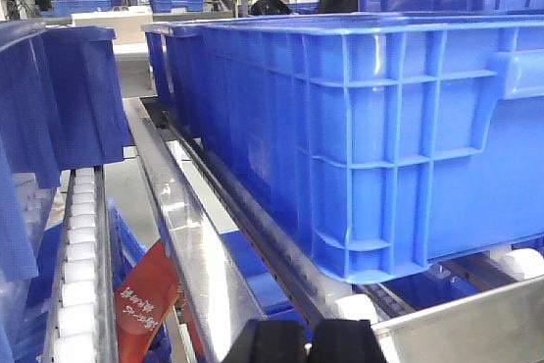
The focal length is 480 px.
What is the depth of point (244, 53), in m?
0.43
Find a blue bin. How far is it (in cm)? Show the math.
Location: (79, 52)
Edge pixels: (78, 27), (96, 164)
Span in pixels = sqrt((96 - 78)^2 + (164 - 27)^2) = 138 px
Real span ≈ 17.2 cm
Distance from the camera = focal length * real span / span in pixels = 480 * 17.2 / 138 = 59.8 cm
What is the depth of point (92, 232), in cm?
48.1
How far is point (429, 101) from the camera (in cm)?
29.5
